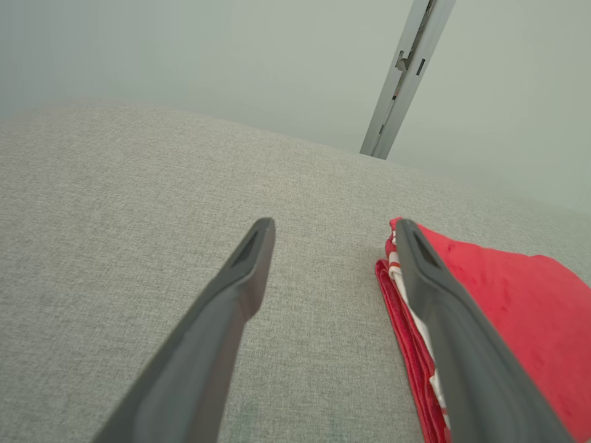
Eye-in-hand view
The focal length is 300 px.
Compared with point column 96, row 407, the garment at pixel column 535, row 320 is farther from the lens by 4.7 centimetres.
The garment at pixel column 535, row 320 and point column 96, row 407 are 27.6 centimetres apart.
The distance separating point column 427, row 163 and point column 72, row 155 is roughly 74.5 centimetres.
The depth of point column 82, row 192 is 25.7 centimetres.
The range from the camera to point column 420, row 264 is 7.9 centimetres.
The z-distance from the camera to point column 427, row 163 is 77.2 centimetres.
